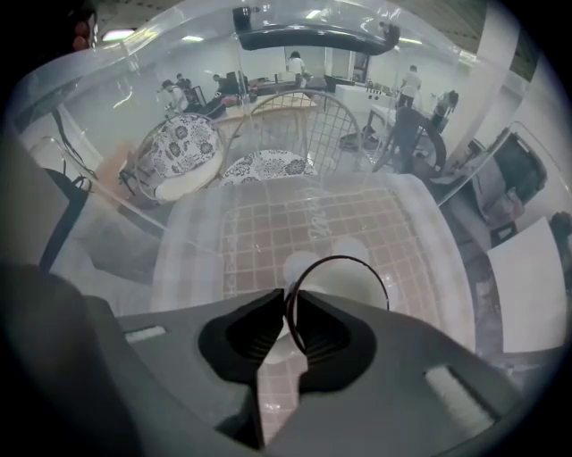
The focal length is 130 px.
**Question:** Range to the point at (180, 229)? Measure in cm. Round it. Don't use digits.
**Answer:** Twenty-four centimetres.

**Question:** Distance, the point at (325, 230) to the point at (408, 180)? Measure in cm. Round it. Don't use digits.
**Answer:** Twenty-seven centimetres.

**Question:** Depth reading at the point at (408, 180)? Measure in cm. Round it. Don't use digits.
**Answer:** Twenty-six centimetres.

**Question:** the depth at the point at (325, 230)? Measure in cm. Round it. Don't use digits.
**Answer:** Twenty-two centimetres.

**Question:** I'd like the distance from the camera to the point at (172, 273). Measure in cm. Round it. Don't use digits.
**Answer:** Nineteen centimetres.

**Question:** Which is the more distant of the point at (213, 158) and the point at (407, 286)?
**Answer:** The point at (213, 158).

